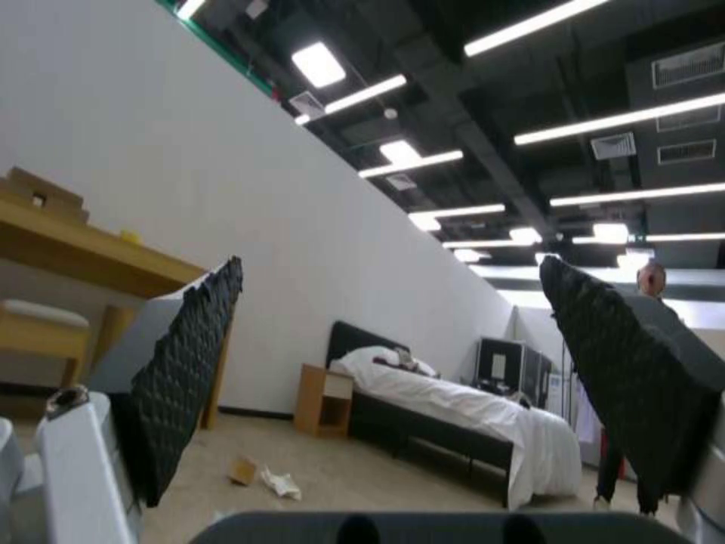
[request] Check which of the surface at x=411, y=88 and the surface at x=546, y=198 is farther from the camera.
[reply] The surface at x=546, y=198
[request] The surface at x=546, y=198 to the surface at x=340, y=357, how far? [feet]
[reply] ~16.6 ft
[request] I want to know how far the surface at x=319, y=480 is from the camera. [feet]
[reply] ~6.7 ft
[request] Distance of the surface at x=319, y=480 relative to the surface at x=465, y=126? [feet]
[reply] ~15.1 ft
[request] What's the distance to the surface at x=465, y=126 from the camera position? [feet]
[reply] ~18.0 ft
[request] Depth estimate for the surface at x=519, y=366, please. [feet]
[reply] ~19.5 ft
